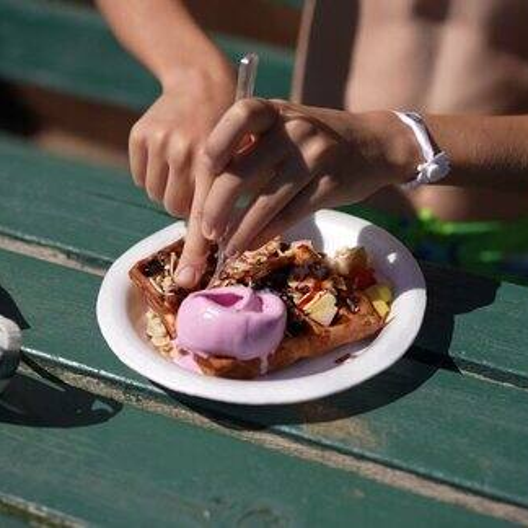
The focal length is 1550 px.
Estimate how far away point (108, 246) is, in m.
1.15
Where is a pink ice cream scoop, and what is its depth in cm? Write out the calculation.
Position in the image: (232, 323)
Edge pixels: (176, 323), (286, 323)
Size in the image = 286 - 176 = 110 px
True size ≈ 7.0 cm
Distance from the camera = focal length * true size / size in the image = 1550 * 7.0 / 110 = 98.6 cm
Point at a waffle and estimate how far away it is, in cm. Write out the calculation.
Position in the image: (281, 281)
Edge pixels: (137, 287), (382, 320)
Size in the image = sqrt((382 - 137)^2 + (320 - 287)^2) = 247 px
True size ≈ 16.6 cm
Distance from the camera = focal length * true size / size in the image = 1550 * 16.6 / 247 = 104.2 cm
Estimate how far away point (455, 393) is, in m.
1.02
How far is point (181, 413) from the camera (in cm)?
99.7
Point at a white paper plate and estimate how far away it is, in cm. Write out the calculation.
Position in the image: (299, 374)
Edge pixels: (106, 338), (426, 305)
Size in the image = sqrt((426 - 106)^2 + (338 - 305)^2) = 322 px
True size ≈ 21.2 cm
Distance from the camera = focal length * true size / size in the image = 1550 * 21.2 / 322 = 102.0 cm
